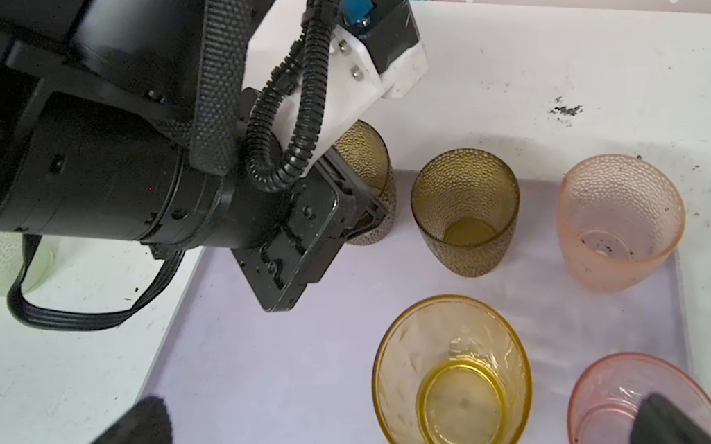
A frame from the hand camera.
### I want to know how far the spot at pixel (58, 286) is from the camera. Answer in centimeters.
I'd say 47.9 centimeters.

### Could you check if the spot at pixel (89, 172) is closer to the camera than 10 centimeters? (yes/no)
No

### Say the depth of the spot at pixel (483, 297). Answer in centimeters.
That's 35.8 centimeters.

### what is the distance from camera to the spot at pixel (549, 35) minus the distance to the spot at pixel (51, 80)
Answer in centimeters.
The spot at pixel (549, 35) sits 32.0 centimeters further back.

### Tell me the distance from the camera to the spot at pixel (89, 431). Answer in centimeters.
It's 40.4 centimeters away.

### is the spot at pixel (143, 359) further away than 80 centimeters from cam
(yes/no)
No

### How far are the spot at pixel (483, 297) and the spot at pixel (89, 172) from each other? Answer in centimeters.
Roughly 27.8 centimeters in a straight line.

